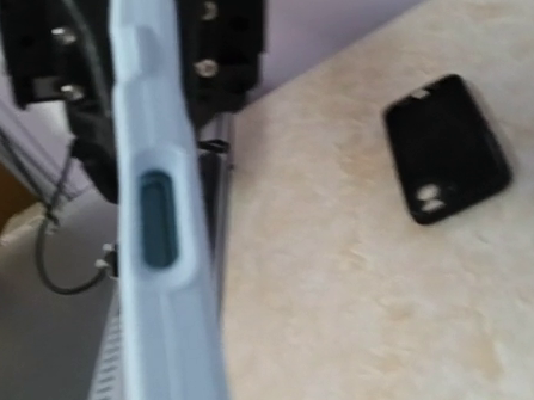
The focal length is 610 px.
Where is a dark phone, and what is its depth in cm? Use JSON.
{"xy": [450, 160], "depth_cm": 42.0}
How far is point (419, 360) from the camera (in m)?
0.331
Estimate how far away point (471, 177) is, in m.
0.393
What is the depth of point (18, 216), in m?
0.960
